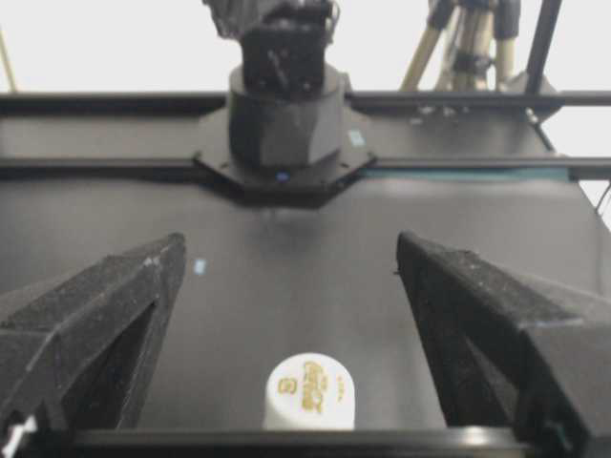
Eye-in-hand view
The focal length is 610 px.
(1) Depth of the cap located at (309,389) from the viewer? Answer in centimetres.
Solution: Along the camera's viewing axis, the cap located at (309,389) is 17.5 centimetres out.
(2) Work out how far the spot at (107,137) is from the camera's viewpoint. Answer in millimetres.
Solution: Relative to the camera, the spot at (107,137) sits at a depth of 664 millimetres.
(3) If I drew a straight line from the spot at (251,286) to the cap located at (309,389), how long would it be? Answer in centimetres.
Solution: The straight-line distance between the spot at (251,286) and the cap located at (309,389) is 30.5 centimetres.
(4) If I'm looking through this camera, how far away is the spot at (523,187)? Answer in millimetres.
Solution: The range from the camera to the spot at (523,187) is 610 millimetres.
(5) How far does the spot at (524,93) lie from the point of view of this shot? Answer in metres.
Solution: The distance between the lens and the spot at (524,93) is 0.764 metres.
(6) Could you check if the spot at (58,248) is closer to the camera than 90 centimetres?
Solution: yes
